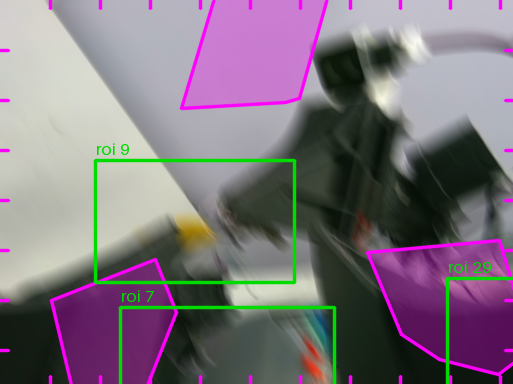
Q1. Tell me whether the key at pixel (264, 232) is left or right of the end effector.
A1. Right.

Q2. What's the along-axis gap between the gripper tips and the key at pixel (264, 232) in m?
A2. 0.018 metres.

